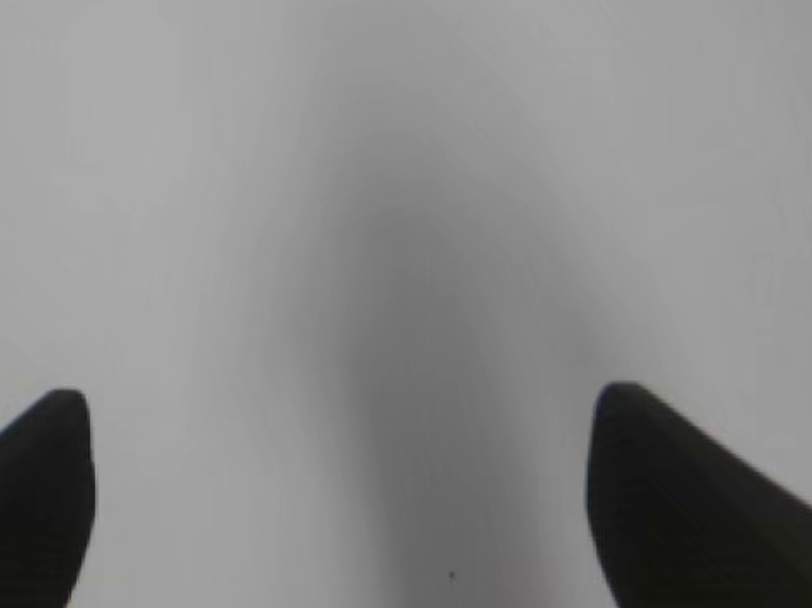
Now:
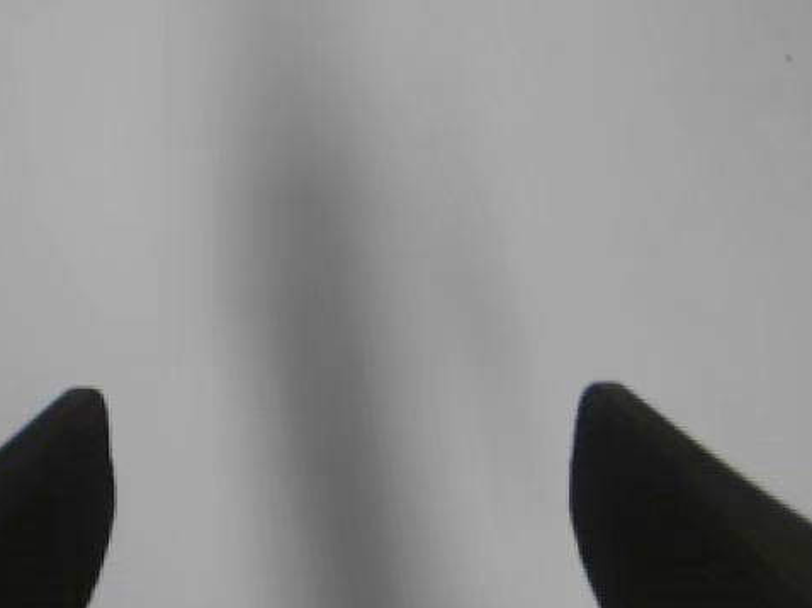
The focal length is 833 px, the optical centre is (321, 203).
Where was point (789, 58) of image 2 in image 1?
out of view
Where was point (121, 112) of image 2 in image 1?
[146, 542]
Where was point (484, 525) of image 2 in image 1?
out of view
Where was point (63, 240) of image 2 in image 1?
out of view
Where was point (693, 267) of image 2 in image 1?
out of view
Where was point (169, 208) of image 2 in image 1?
out of view
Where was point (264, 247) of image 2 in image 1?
out of view
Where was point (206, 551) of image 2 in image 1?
out of view
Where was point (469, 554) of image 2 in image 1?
out of view
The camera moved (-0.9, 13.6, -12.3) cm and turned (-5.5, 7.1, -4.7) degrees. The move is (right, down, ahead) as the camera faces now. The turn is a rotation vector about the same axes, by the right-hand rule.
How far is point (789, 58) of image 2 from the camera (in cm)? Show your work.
In image 1: out of view, so can't triangulate
Depth ≈ 37.4 cm
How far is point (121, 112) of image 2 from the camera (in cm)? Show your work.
In image 1: (146, 542)
Lens distortion: small
Without the rotation = (146, 542) rotated by (5.5, -7.1, 4.7) degrees = (18, 443)
Disparity in y = 443 − 112 = 331 px
Pixels from centre = 443 − 203 = 240 px
Depth = (focal length × move down − pixels from centre × move ahead) ÷ disparity = (833 × 13.6 − 240 × (-12.3)) ÷ 331 = (11328.8 − (-2952)) ÷ 331 = 14280.8 ÷ 331 = 43.1 cm
